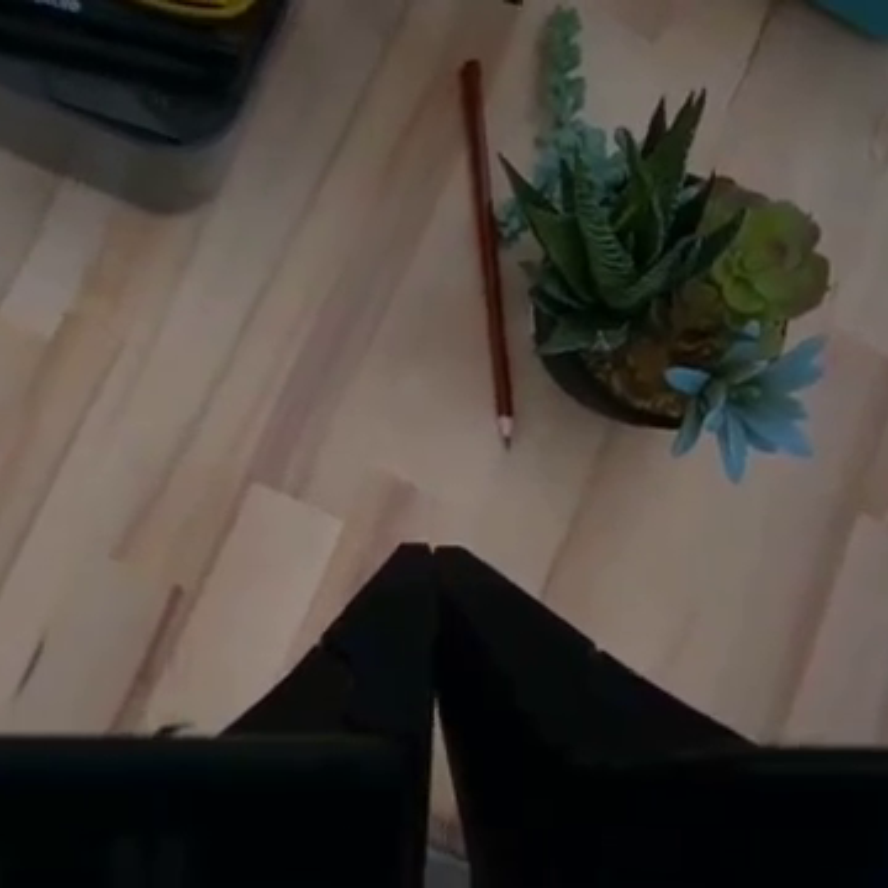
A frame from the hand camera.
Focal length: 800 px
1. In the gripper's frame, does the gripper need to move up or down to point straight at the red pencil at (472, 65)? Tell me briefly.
Shift up.
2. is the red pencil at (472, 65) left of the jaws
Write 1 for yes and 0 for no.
0
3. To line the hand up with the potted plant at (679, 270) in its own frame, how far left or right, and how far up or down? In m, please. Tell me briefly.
You'd move 0.090m right and 0.022m up.
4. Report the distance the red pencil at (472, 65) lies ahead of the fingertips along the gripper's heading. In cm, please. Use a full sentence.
The remaining forward travel before the fingers are even with the red pencil at (472, 65) is 29.8cm.
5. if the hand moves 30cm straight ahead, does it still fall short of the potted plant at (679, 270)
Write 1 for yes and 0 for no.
0
